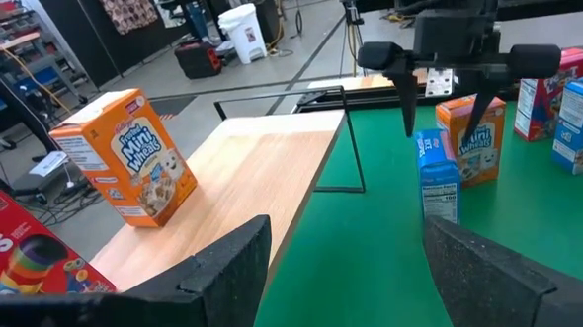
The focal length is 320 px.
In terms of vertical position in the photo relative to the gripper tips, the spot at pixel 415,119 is further up.
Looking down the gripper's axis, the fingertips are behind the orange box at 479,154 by 31.6 cm.
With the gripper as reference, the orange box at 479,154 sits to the right.
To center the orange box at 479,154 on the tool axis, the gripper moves 20.5 cm to the right and 6.8 cm down.
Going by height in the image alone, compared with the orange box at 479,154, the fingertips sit lower.
